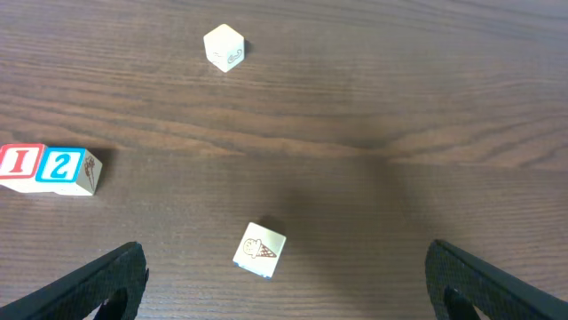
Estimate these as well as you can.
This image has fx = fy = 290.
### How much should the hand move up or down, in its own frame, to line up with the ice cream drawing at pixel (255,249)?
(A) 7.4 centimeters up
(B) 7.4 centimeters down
B

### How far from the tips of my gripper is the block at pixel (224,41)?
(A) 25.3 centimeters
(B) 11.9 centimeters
A

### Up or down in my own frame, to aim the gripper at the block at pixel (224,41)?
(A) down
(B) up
B

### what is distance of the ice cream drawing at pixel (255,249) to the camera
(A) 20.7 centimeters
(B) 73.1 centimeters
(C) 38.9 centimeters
A

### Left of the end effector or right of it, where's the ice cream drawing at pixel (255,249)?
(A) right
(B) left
B

